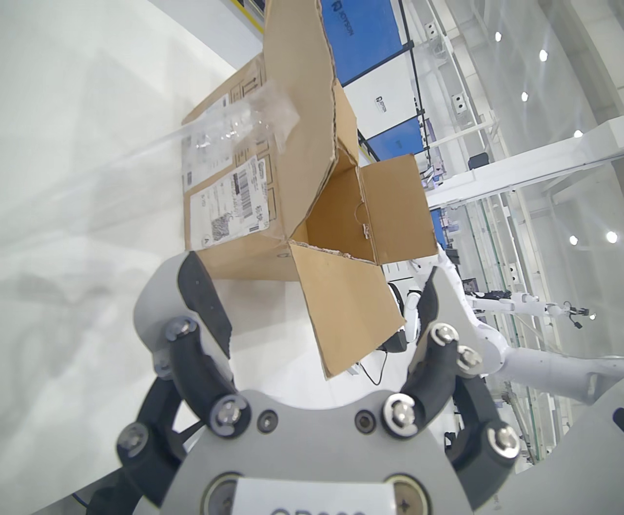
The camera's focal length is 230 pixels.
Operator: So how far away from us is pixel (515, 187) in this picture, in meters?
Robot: That's 5.806 metres.
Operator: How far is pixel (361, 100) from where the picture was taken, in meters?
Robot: It's 3.061 metres away.
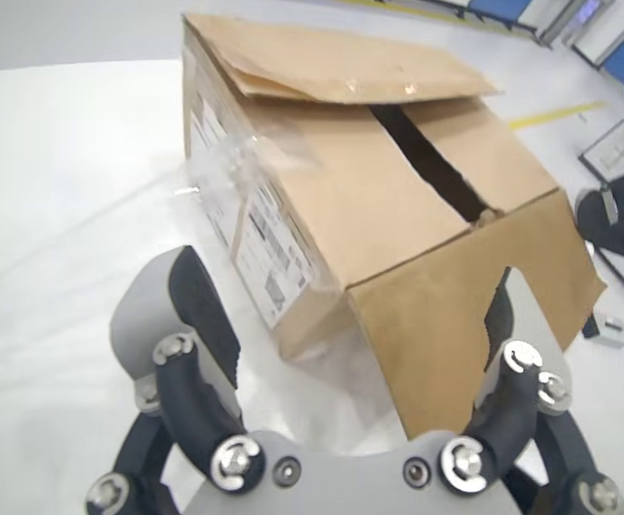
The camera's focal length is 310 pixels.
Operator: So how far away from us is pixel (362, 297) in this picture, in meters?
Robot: That's 0.160 metres.
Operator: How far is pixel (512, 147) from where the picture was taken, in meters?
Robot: It's 0.305 metres away.
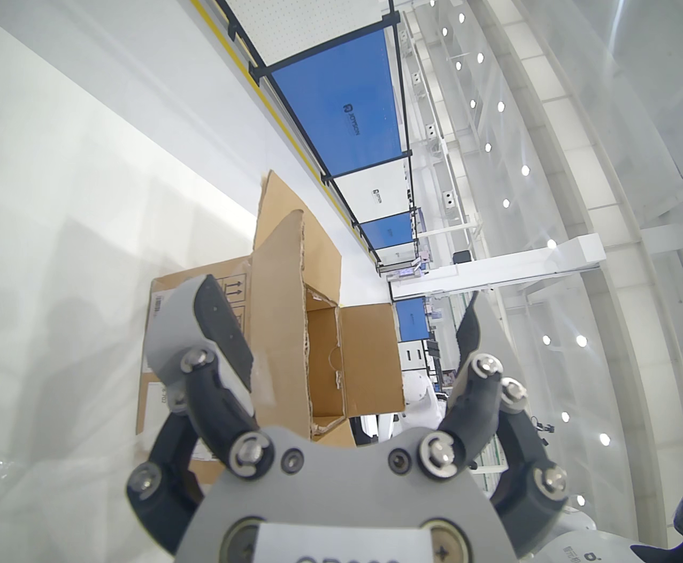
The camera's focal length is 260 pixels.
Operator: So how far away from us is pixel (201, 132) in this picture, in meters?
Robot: That's 1.400 metres.
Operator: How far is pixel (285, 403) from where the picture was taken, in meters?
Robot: It's 0.198 metres away.
